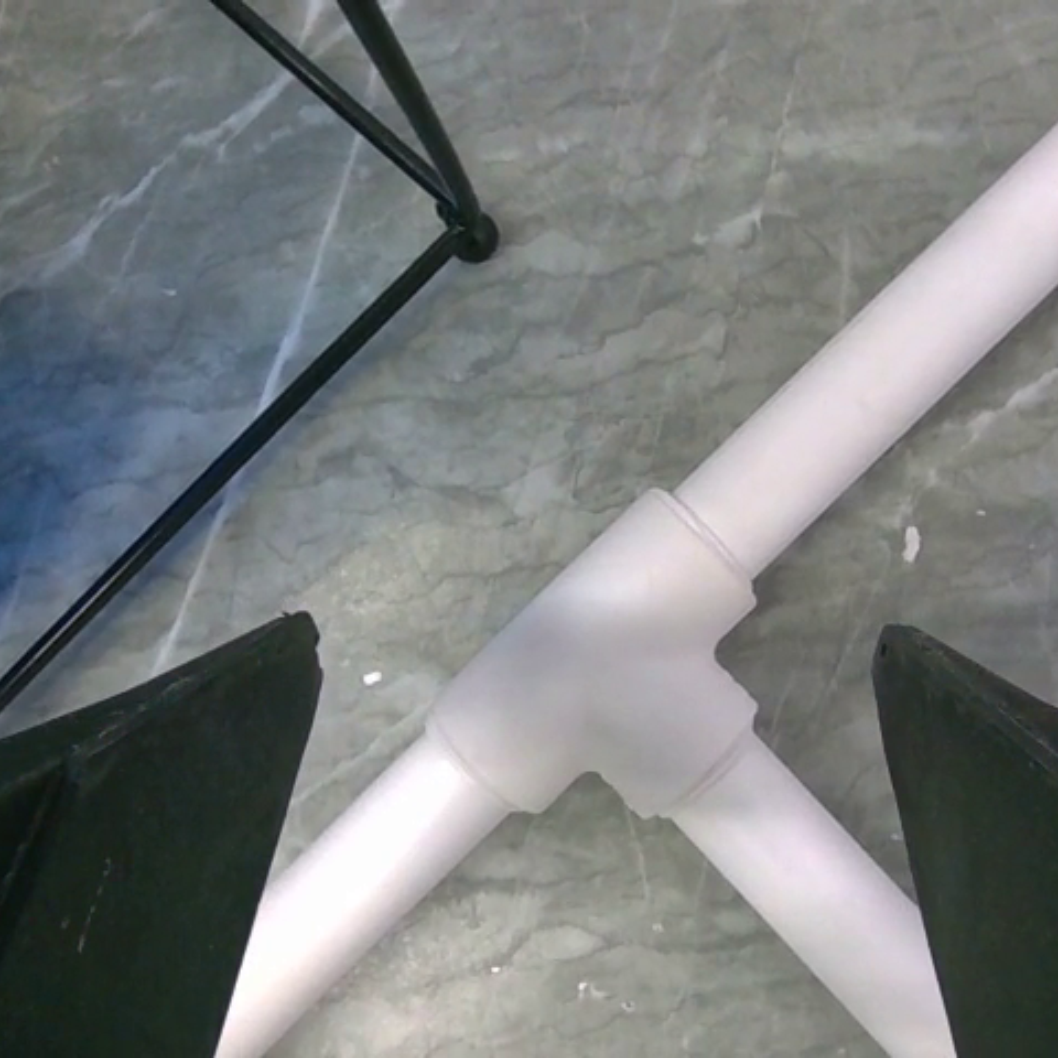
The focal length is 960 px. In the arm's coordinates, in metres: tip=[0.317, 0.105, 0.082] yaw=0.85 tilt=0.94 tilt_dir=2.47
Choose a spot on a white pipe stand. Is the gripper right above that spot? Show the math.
White pipe stand: at (594, 693)
Going straight down, the gripper lands at: (614, 633)
Offset right in the image ≈ -0.004 m
Offset up in the image ≈ -0.012 m
Image right, in the arm's axes = (cos(yaw), sin(yaw)) = (cos(0.85), sin(0.85)) = (0.660, 0.751)
Image up, in the arm's axes = (-sin(yaw), cos(yaw)) = (-0.751, 0.660)
Move = offset right × image right + offset up × image up = -0.004 × (0.660, 0.751) + (-0.012) × (-0.751, 0.660) = (0.006, -0.011) m
New position = tip + move = (0.317, 0.105) + (0.006, -0.011) = (0.323, 0.094) m
Distance to move = √(0.006² + (-0.011)²) = 0.013 m
Lined up (within 0.02 m)? 0.013 < 0.02, so yes
